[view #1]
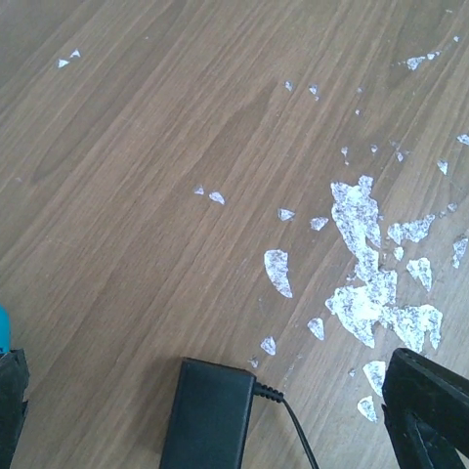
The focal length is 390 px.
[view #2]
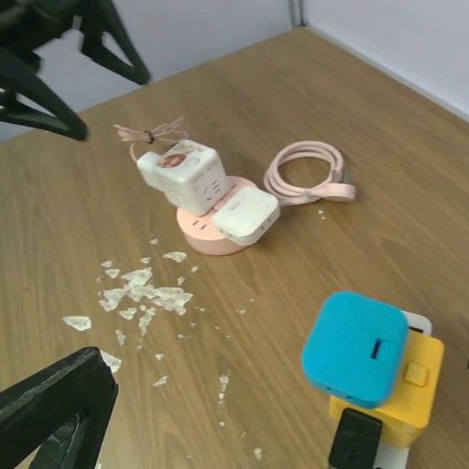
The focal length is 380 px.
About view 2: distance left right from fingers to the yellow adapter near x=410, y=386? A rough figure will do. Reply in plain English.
About 3 inches right.
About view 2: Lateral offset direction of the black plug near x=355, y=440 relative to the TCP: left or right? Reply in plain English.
Hmm, right.
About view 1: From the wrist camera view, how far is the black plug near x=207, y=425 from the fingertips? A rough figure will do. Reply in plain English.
Something like 3 inches.
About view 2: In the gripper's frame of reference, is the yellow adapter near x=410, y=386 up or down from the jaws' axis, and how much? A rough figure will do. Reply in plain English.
Offset is 4 inches down.
